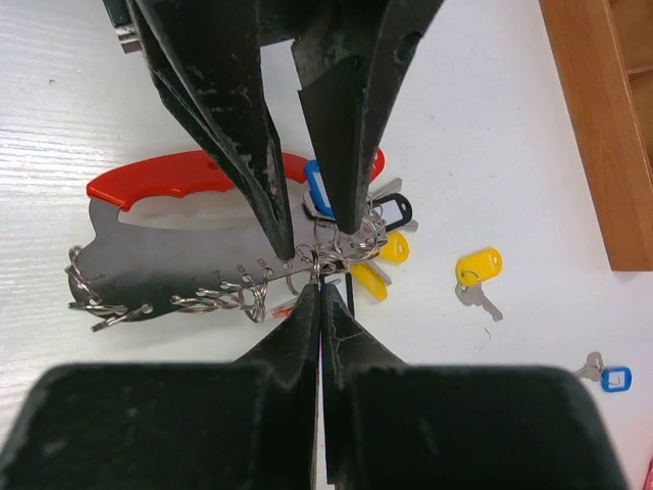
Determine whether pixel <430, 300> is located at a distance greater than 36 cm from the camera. No
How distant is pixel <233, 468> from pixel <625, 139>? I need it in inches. Roughly 16.3 in
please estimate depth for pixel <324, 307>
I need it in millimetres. Roughly 115 mm
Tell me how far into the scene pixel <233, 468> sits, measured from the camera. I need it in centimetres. Roughly 2.9 cm
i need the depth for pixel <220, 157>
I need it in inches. Roughly 5.6 in
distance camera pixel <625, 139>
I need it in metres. Roughly 0.334 m
